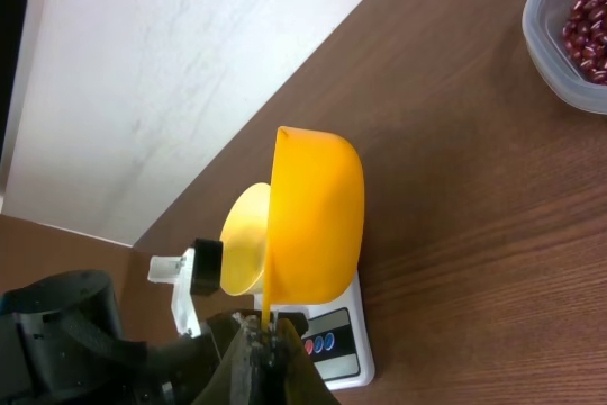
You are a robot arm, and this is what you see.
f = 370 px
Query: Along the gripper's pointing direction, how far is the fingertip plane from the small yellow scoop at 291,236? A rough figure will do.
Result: 2 centimetres
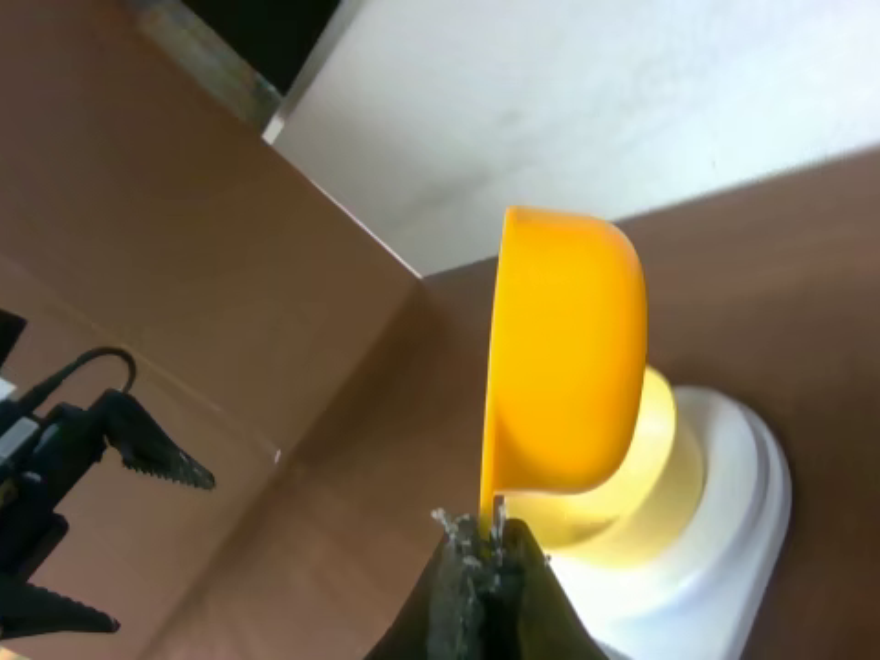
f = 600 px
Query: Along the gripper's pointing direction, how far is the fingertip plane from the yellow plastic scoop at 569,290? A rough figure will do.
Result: 3 centimetres
